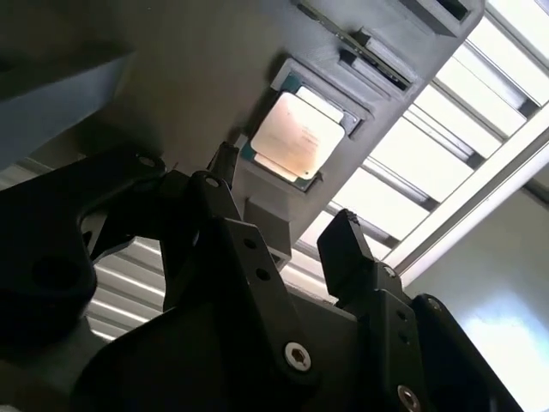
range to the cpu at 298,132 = 7.3 inches.
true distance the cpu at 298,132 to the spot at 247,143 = 1.2 inches.
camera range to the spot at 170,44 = 6.9 inches.
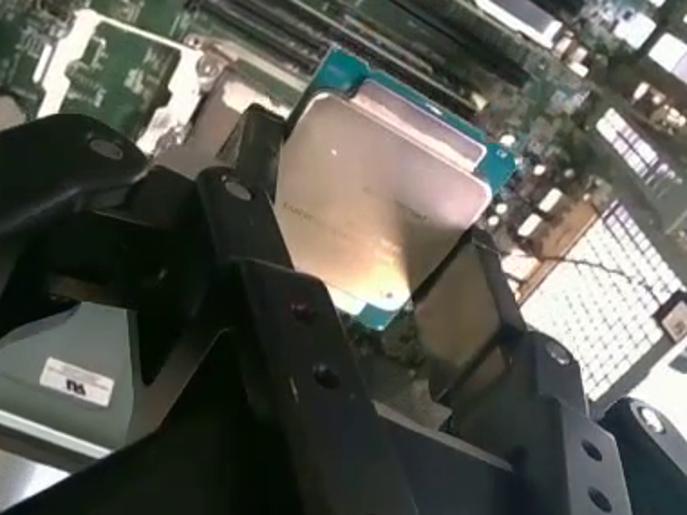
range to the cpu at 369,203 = 5.6 inches.
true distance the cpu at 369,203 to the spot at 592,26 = 9.8 inches.
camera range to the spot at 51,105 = 12.7 inches.
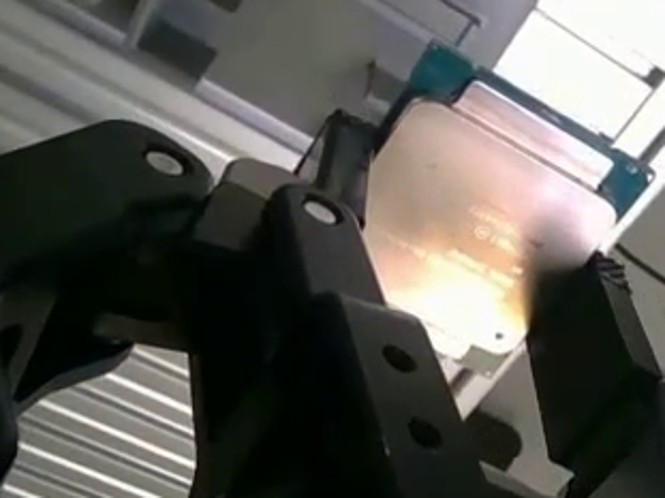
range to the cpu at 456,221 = 5.5 inches.
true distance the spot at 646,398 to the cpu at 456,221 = 1.7 inches.
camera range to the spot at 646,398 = 4.7 inches.
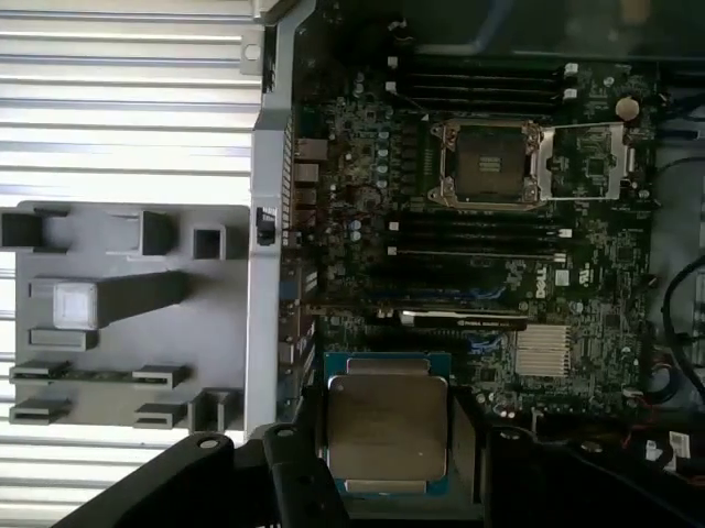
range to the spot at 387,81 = 13.9 inches.
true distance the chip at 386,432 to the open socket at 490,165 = 11.0 inches.
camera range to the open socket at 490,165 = 14.5 inches.
